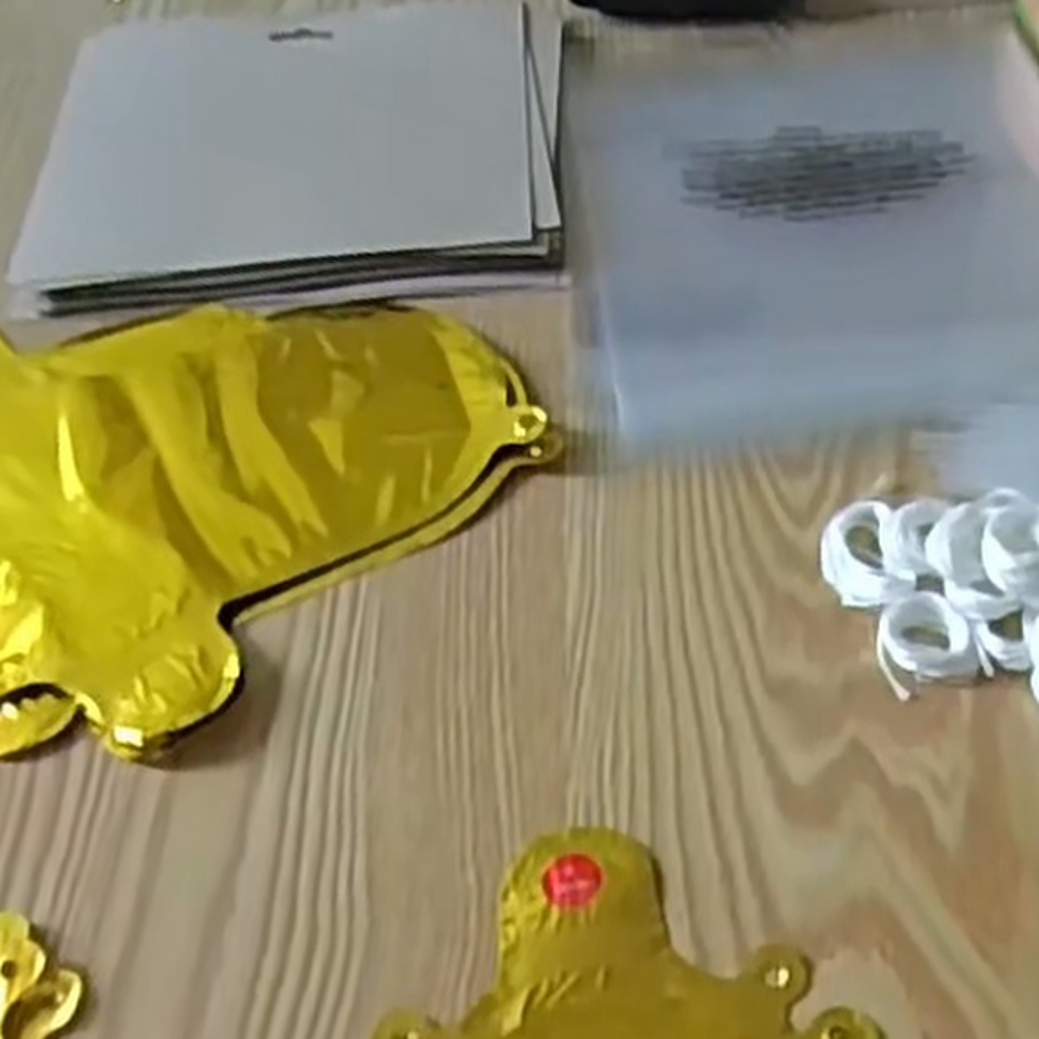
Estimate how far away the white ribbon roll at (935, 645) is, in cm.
42.0
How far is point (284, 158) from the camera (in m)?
0.579
